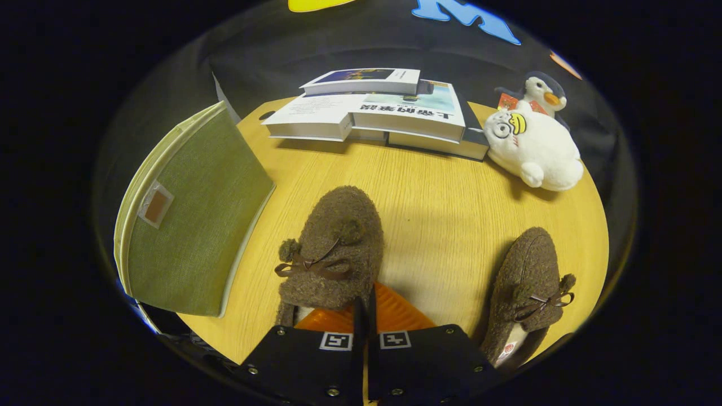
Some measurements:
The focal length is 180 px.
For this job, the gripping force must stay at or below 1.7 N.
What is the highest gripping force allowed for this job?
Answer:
The highest gripping force allowed is 1.7 N.
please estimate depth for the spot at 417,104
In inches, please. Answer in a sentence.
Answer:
Its depth is about 9.1 inches.
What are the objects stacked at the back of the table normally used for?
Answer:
They are books, which are used for reading.
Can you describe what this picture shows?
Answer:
A gripper reaches over a wooden table with two fuzzy brown shoes, a green fabric bin, a stack of books, and white and penguin plush toys.
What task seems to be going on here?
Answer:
Picking up or arranging shoes
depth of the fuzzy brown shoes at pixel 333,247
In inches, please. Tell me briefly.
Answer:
5.1 inches or so.
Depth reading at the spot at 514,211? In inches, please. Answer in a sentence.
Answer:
It's roughly 7.9 inches from the lens.
